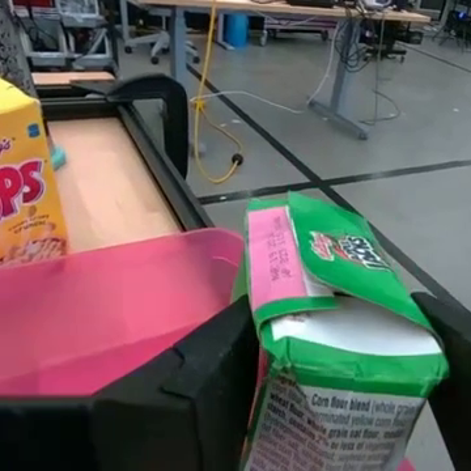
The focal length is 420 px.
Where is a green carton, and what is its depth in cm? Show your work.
Pixel: (330, 314)
Opposite edges: (257, 332), (436, 335)
Size in the image = √((436 − 257)² + (335 − 332)²) = 179 px
Actual size ≈ 3.6 cm
Distance = focal length × actual size / size in the image = 420 × 3.6 / 179 = 8.4 cm
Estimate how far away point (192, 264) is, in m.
0.251
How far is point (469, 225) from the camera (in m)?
2.173
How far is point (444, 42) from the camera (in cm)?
600.7
